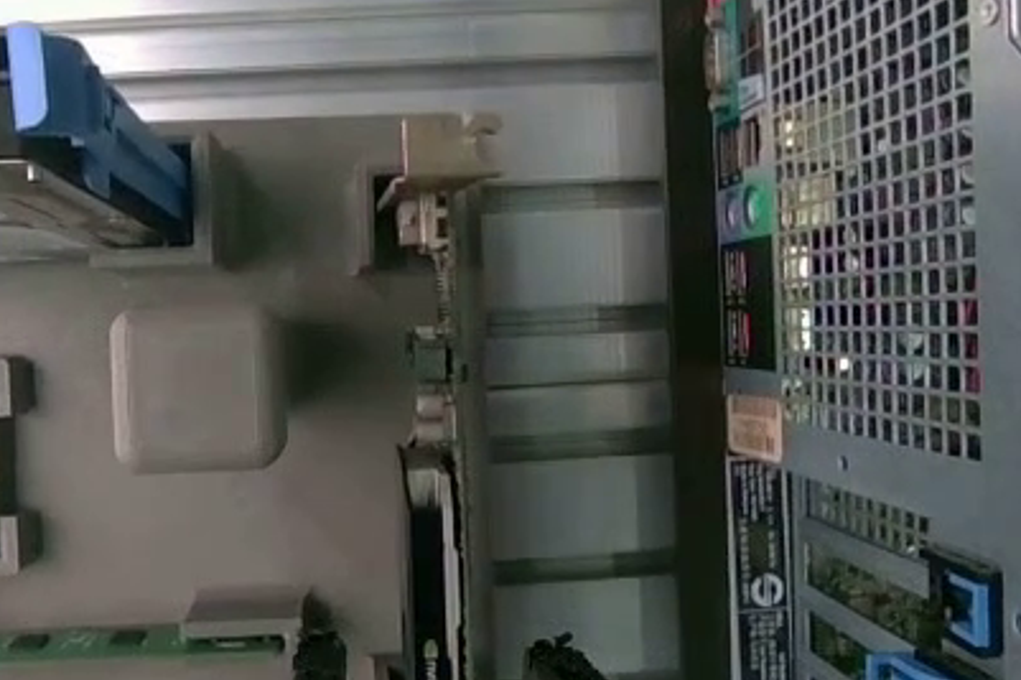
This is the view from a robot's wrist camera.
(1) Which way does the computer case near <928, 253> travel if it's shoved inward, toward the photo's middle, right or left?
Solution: left
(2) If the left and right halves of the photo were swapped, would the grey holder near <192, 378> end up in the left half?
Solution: no
